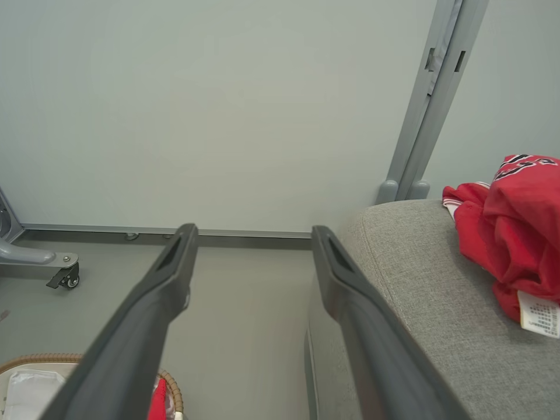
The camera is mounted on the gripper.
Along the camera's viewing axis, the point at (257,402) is 48 centimeters out.
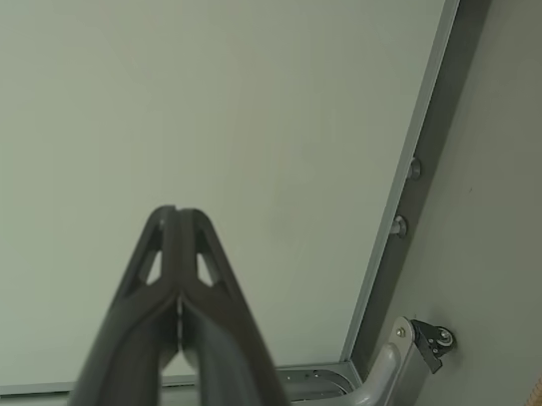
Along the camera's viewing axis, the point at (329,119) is 71 centimeters out.
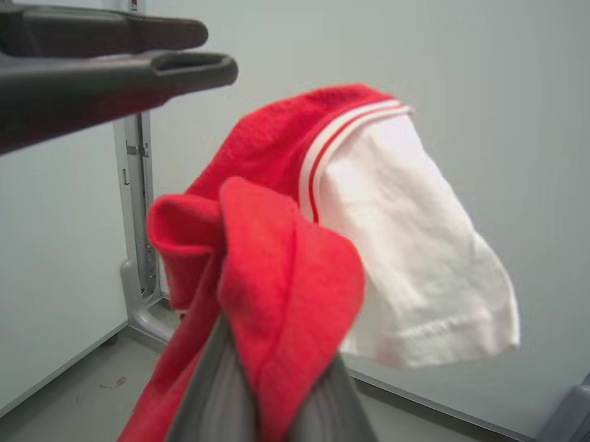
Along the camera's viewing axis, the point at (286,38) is 52 centimeters out.
